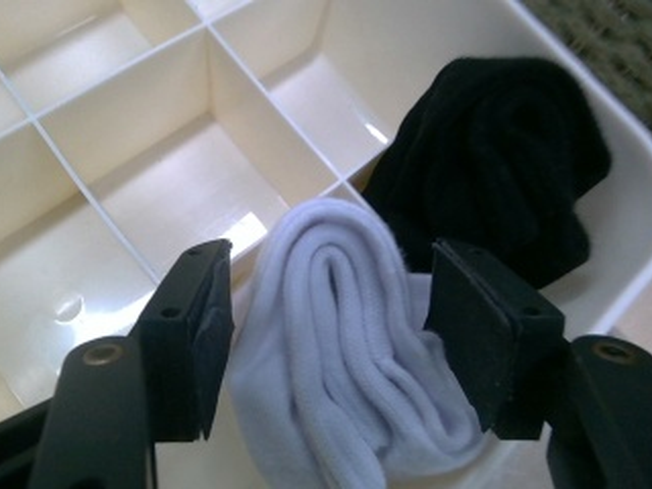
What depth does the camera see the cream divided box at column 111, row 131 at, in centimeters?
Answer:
about 13.7 cm
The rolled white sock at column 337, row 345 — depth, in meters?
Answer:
about 0.095 m
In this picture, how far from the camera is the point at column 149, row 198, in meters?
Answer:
about 0.158 m
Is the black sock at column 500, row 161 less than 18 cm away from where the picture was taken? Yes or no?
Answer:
yes
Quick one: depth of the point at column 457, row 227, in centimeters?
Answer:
about 11.6 cm
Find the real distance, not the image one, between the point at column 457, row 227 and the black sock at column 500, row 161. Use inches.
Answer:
about 0.7 in
